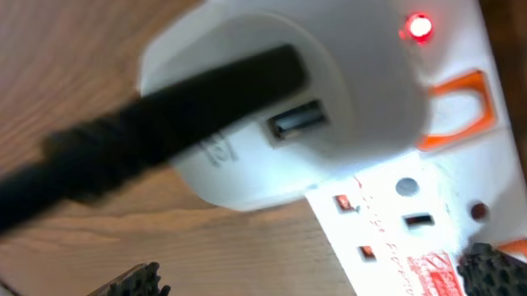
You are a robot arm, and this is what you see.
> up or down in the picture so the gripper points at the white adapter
up
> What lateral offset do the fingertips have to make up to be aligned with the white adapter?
right by 0.3 in
